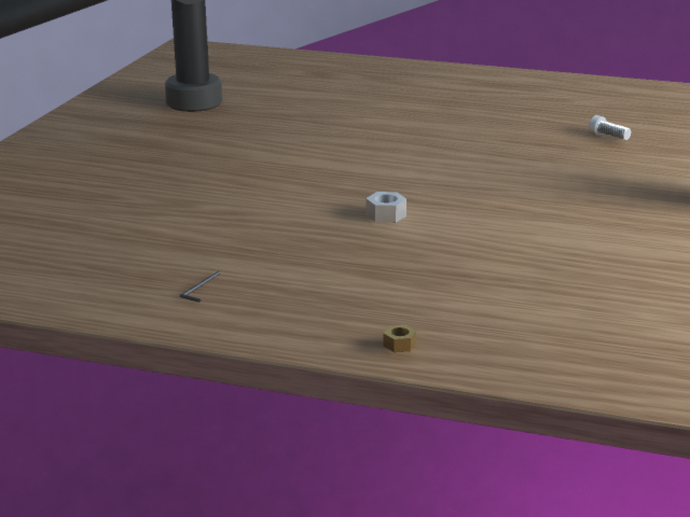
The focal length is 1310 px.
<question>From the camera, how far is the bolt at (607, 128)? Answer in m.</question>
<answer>1.65</answer>
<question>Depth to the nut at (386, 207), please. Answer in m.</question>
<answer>1.42</answer>
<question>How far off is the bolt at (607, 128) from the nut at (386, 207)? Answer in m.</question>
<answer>0.39</answer>
